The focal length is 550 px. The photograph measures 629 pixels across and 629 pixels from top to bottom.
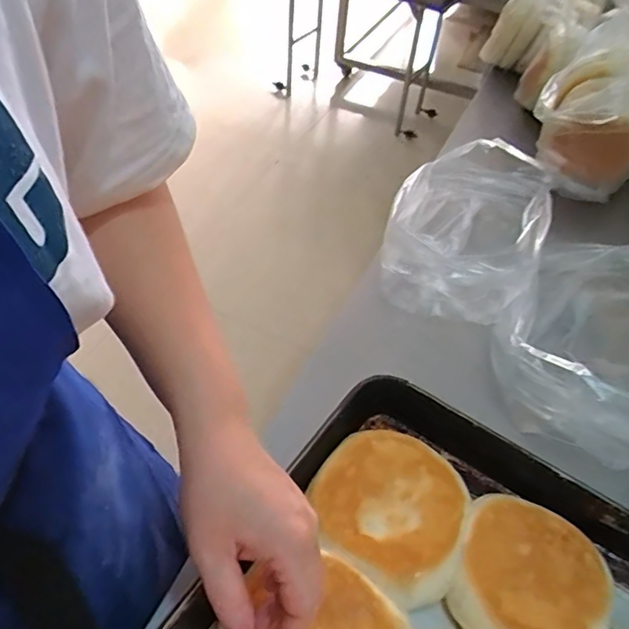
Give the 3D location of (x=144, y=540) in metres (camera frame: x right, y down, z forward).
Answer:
(-0.140, 0.186, 0.452)

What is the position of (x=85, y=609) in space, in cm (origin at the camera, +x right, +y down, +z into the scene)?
(-13.9, 17.9, 33.3)

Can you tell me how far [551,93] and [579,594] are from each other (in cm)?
67.5

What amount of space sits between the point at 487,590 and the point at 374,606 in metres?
0.09

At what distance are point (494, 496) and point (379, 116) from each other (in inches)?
91.24

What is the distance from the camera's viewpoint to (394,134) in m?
2.49

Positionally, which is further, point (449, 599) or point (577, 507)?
point (577, 507)

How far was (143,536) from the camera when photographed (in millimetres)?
450

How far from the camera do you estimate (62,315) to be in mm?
201

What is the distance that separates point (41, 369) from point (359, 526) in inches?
12.54

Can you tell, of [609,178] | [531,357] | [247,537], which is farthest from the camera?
[609,178]

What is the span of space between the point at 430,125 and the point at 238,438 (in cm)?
246.9

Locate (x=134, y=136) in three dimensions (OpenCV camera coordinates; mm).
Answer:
(-103, -102, 316)

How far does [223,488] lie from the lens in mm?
312

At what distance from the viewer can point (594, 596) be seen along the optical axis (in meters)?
0.43

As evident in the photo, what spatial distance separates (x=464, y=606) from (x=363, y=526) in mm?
94

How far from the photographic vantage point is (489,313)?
0.62m

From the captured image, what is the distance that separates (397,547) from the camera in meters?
0.44

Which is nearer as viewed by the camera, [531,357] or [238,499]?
[238,499]

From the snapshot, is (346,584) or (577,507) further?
(577,507)

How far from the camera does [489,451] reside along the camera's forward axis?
496mm

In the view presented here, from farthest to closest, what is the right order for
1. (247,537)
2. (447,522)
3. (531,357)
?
(531,357) → (447,522) → (247,537)

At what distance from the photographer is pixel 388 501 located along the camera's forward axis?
46.1cm
